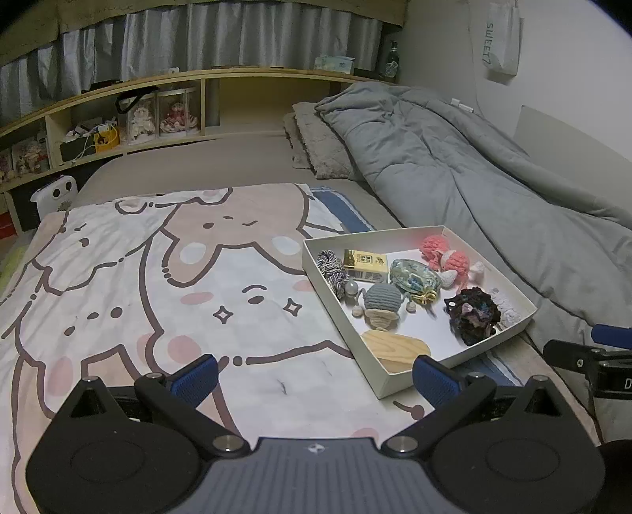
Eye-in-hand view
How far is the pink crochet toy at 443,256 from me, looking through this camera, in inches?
Depth: 19 in.
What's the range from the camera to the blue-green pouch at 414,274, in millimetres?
Looks like 431 mm.
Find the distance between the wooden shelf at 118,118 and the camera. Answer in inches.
Looks like 35 in.
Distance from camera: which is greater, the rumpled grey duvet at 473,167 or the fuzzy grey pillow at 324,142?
It's the fuzzy grey pillow.
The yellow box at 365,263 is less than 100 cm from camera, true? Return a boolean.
true
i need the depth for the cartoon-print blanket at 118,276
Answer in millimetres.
Somewhere near 410 mm.
